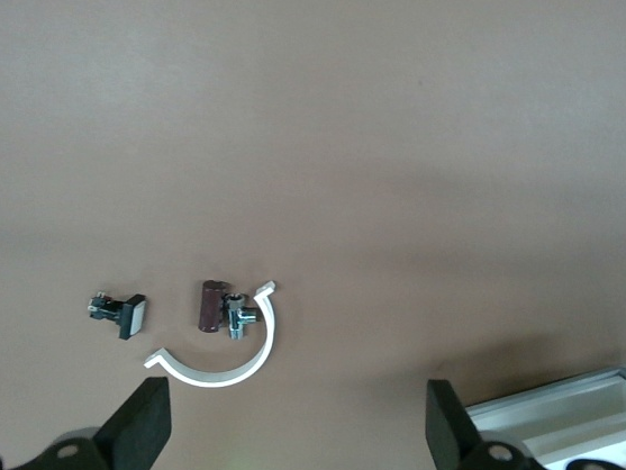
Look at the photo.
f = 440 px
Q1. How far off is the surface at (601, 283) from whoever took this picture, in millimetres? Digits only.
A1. 595

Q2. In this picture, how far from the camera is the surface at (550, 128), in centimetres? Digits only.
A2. 53.6

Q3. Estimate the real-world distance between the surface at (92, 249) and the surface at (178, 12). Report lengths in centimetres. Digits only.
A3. 29.7

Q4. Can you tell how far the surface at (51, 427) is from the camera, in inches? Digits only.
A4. 23.9

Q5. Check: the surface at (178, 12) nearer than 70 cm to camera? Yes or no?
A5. yes

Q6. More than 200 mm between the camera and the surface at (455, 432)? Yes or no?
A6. no

